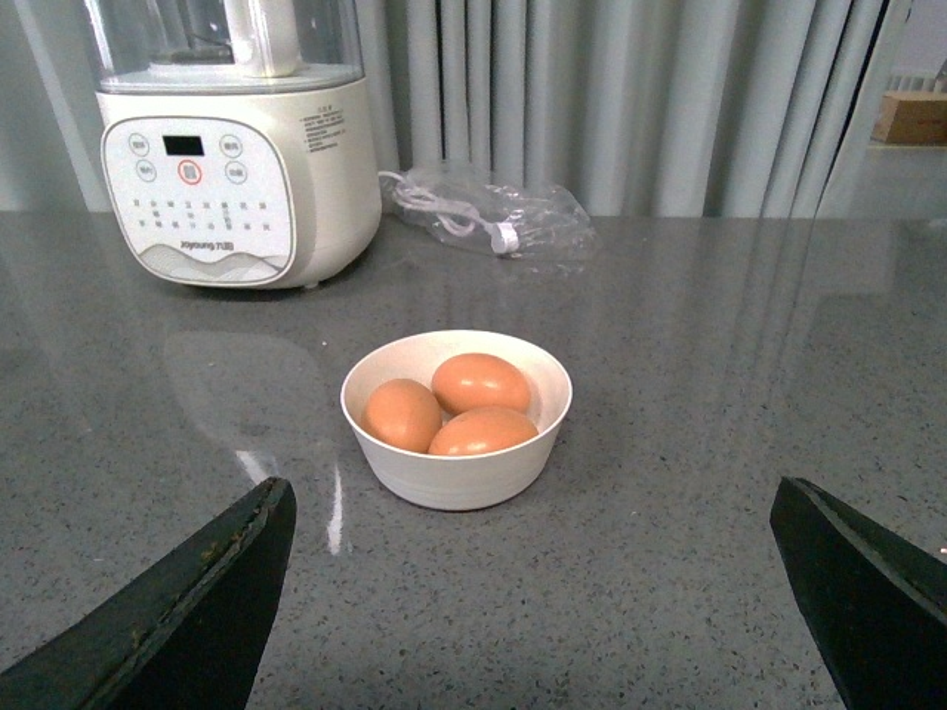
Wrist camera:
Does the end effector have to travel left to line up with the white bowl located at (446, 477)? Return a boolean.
true
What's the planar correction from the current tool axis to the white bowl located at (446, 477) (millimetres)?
22 millimetres to the left, 112 millimetres down
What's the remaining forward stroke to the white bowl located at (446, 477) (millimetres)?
133 millimetres
